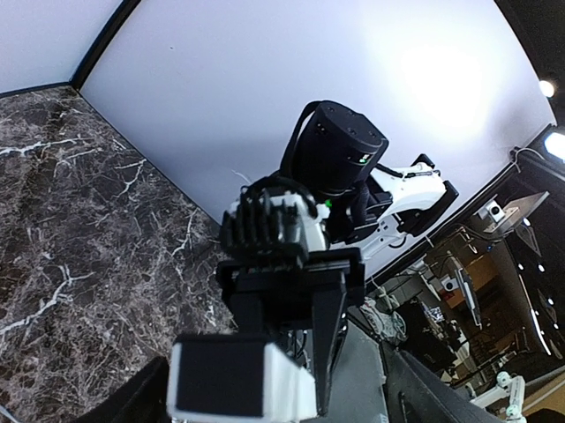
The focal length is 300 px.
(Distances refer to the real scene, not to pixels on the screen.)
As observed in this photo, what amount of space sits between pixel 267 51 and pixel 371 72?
0.797ft

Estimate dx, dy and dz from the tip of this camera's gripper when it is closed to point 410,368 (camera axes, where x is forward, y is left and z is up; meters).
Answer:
(-0.016, -0.038, 0.007)

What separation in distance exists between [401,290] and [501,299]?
1.764 meters

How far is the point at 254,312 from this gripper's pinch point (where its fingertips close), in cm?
9.5

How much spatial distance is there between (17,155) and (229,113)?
0.477 meters

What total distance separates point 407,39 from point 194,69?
20.11 inches

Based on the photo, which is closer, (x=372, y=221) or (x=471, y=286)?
(x=372, y=221)

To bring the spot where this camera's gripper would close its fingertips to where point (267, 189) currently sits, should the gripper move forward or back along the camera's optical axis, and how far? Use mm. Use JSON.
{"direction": "forward", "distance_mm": 42}

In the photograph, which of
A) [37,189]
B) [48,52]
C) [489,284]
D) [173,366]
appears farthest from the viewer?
[489,284]

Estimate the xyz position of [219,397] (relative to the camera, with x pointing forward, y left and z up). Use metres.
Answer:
(0.065, 0.014, -0.046)

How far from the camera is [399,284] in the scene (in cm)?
449.5

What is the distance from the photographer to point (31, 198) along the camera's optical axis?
0.358m

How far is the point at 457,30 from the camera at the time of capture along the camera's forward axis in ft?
1.803

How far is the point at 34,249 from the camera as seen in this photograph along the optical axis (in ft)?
1.049

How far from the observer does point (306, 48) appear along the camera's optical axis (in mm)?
618

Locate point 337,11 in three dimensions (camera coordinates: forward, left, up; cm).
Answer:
(57.4, -14.2, 45.6)

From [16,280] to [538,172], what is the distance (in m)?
1.060

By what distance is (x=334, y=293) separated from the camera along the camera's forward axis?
17.4 cm

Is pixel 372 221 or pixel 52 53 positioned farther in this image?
pixel 52 53

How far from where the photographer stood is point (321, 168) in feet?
0.724

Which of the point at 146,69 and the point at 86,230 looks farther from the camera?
the point at 146,69

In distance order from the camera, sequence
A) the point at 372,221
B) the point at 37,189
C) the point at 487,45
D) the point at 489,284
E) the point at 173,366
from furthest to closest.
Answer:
the point at 489,284 > the point at 487,45 > the point at 37,189 > the point at 372,221 > the point at 173,366

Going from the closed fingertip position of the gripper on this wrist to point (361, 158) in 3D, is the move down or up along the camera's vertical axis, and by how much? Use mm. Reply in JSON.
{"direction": "up", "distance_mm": 93}

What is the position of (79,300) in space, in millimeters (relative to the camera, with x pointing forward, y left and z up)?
(335, 261, -118)

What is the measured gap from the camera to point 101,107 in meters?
0.703

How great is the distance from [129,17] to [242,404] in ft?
2.781

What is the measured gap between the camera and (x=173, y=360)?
72 millimetres
